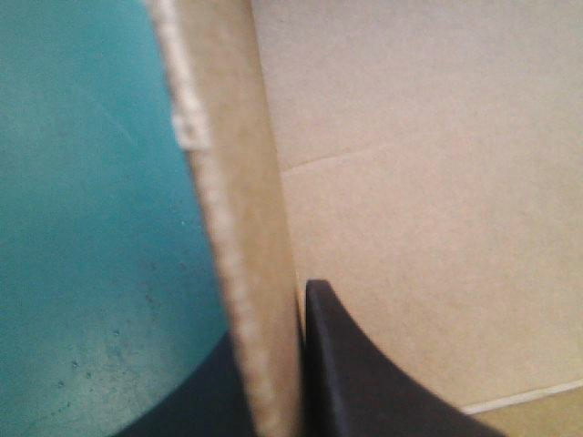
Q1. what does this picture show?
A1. it's a blurry close-up of tan cardboard, probably part of a box, with a teal surface on the left and dark gripper tips at the bottom.

Q2. What's the depth to the point at pixel (91,228)? Round it.
A2. 11 inches

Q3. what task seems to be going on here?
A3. the gripper looks to be reaching for or holding the edge of some cardboard, but it's not clear what it'll do with it.

Q4. whether the surface at (359,66) is farther from the viewer than the surface at (180,197)
Answer yes or no.
A4. No

Q5. Would you say the surface at (23,268) or the surface at (238,349) is farther from the camera?
A5. The surface at (23,268)

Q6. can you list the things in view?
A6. there's some tan cardboard with a raised edge, a speckled teal surface, and the dark tips of a gripper.

Q7. From the camera, how far is the surface at (183,246)? Round it.
A7. 11 inches

